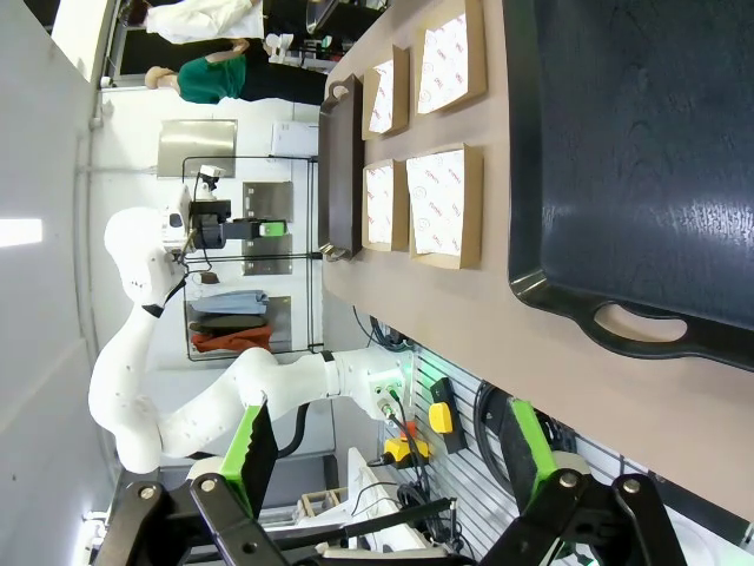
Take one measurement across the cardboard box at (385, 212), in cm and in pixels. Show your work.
Physical size: about 14.6 cm
Endpoints: (385, 162), (385, 250)
Size in the image = 250 - 162 = 88 px
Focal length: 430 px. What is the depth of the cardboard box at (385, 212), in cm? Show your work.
Distance = focal length * physical size / size in the image = 430 * 14.6 / 88 = 71.3 cm
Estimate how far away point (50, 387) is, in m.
2.405
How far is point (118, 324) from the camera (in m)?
3.527
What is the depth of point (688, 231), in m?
0.236
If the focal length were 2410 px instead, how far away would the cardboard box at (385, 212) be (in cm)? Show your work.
Distance = focal length * physical size / size in the image = 2410 * 14.6 / 88 = 399.8 cm
